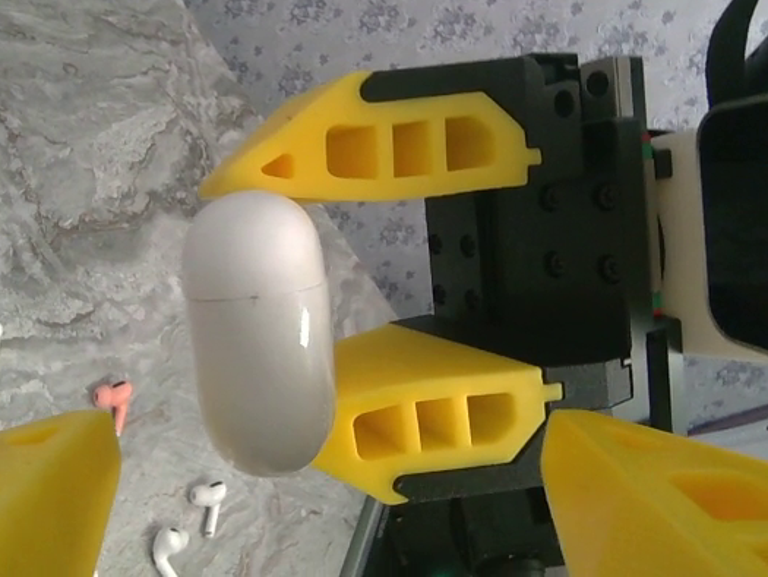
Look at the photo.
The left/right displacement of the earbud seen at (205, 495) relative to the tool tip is 7.8 centimeters left.
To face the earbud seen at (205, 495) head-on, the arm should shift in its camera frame down.
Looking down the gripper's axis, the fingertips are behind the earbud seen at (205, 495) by 18.6 centimeters.
